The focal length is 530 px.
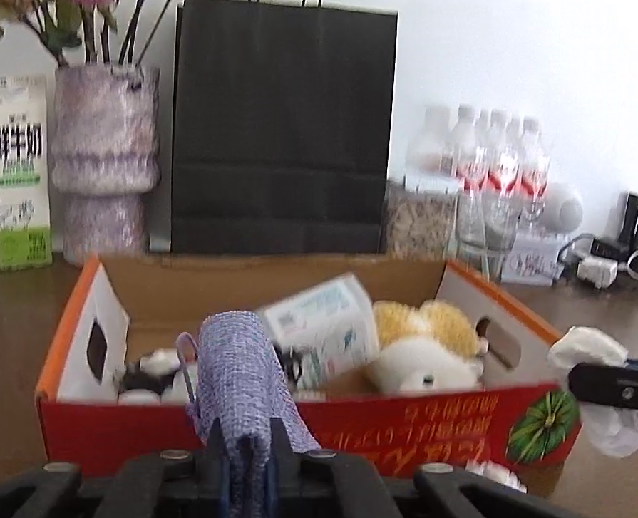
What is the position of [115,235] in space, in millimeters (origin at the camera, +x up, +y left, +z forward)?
(30, 237, 594)

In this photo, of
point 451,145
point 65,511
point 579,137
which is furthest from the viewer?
point 579,137

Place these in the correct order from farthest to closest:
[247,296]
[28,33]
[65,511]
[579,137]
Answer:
1. [579,137]
2. [28,33]
3. [247,296]
4. [65,511]

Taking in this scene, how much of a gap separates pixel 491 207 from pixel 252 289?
389 mm

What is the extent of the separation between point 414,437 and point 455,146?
55.6 cm

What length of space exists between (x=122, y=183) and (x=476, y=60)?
54.0cm

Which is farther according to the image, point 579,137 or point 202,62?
point 579,137

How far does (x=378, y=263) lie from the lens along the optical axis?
0.487 m

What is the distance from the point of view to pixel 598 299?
683 millimetres

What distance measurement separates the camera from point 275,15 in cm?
57.5

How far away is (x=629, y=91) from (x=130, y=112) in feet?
2.788

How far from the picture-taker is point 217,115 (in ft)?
1.909

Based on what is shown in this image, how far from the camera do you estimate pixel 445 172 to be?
0.747 meters

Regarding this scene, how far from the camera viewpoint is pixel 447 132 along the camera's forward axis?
76.8 cm

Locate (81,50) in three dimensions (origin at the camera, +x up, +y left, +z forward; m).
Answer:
(0.246, 0.263, 0.534)

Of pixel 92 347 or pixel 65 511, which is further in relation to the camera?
pixel 92 347

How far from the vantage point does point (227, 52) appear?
57.0cm

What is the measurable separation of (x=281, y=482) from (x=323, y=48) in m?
0.575

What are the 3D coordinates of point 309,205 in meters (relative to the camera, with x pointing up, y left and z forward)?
(0.064, 0.011, 0.634)

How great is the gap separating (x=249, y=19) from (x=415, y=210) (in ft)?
1.013

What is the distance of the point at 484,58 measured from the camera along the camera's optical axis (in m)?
0.749

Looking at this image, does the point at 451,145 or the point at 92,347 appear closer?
the point at 92,347

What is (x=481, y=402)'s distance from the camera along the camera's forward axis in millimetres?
275
